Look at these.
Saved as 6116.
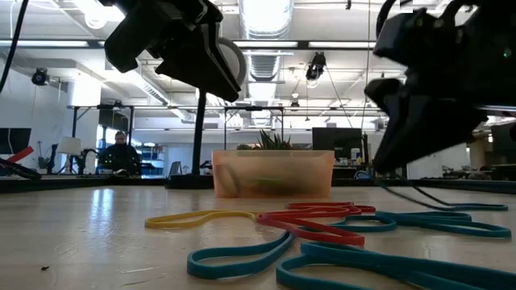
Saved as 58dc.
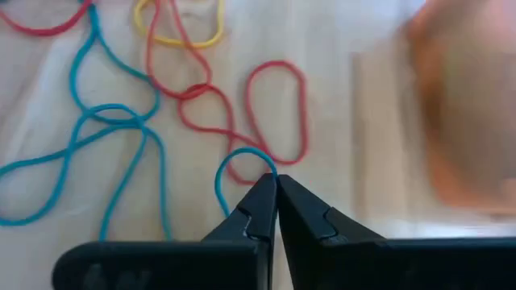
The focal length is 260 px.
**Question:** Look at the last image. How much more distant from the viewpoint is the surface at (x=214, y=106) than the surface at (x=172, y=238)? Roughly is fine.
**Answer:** Close to 26 mm.

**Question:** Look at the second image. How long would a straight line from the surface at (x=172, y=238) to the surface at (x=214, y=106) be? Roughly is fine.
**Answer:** Looks like 73 mm.

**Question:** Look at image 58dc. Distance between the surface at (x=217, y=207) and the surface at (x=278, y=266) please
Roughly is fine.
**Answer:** Just about 44 mm.

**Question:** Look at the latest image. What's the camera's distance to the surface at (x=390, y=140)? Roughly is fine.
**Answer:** The depth is 182 mm.

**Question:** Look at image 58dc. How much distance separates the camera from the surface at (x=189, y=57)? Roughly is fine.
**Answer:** It's 154 mm away.

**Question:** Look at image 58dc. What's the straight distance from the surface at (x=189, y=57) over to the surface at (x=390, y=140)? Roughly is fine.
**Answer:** 144 mm

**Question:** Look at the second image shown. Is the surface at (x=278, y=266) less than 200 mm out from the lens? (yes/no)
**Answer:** yes

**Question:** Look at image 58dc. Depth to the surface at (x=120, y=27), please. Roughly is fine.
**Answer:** I'd estimate 146 mm.

